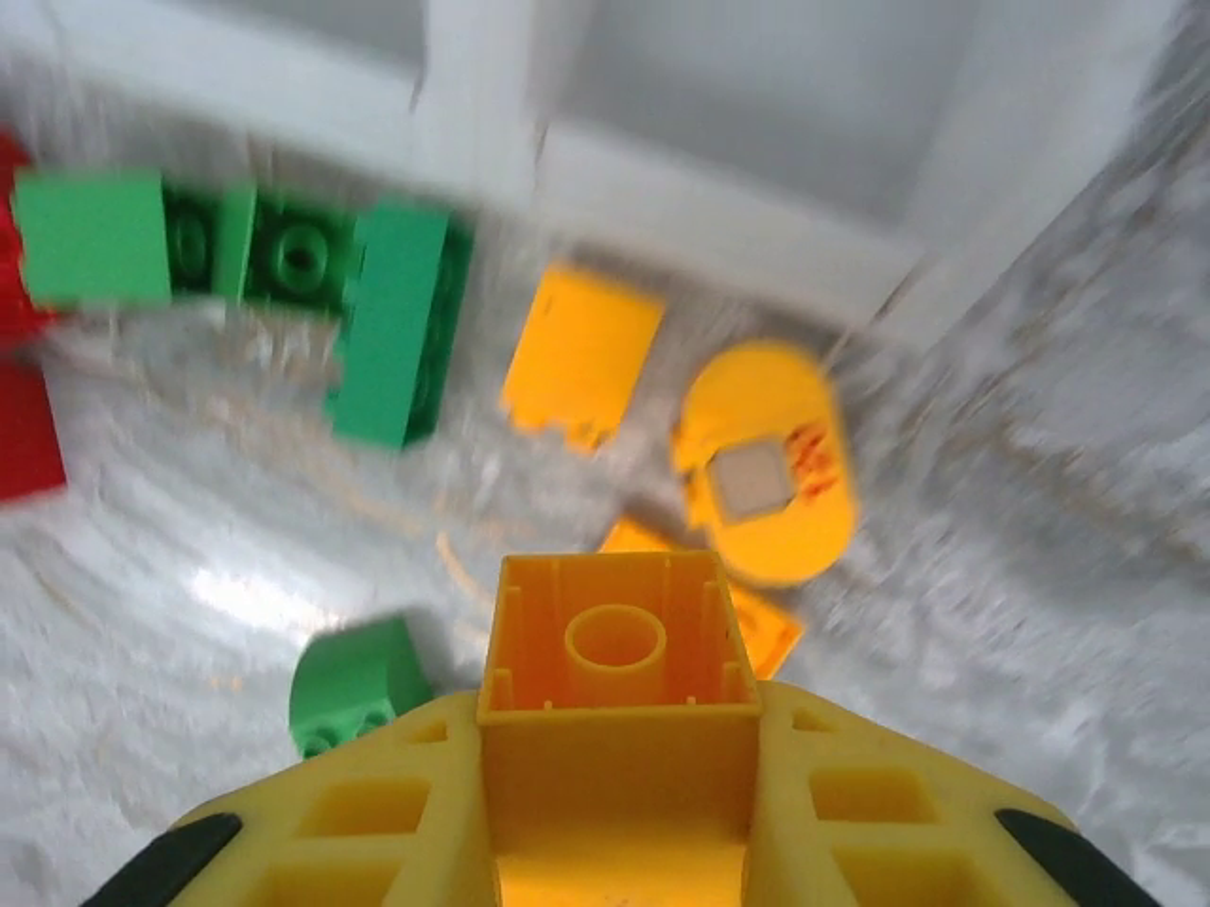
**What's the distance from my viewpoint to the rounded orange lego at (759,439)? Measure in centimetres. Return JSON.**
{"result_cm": 18.8}

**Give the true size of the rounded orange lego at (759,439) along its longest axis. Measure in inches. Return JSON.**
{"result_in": 2.5}

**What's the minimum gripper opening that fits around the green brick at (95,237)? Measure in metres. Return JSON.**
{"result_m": 0.038}

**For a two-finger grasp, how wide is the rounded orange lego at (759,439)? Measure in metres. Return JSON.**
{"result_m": 0.042}

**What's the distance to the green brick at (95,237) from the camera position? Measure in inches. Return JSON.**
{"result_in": 7.4}

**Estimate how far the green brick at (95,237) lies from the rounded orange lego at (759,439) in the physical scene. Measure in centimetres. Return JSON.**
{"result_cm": 17.8}

